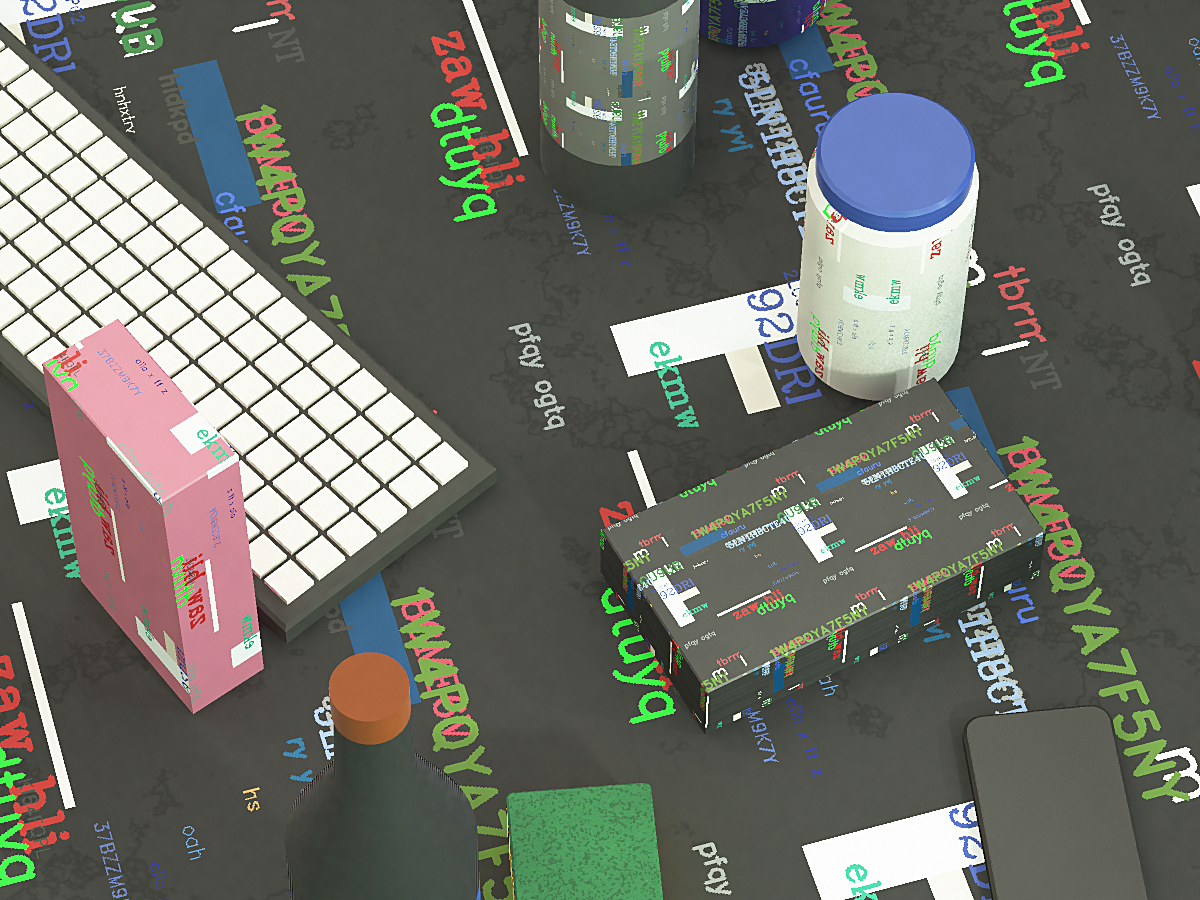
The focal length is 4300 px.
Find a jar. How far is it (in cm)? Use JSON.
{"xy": [886, 245], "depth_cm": 192.9}
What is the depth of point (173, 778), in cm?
192.1
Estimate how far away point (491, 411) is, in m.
2.033
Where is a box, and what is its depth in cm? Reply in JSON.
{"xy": [155, 514], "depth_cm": 181.2}
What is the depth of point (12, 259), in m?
2.060
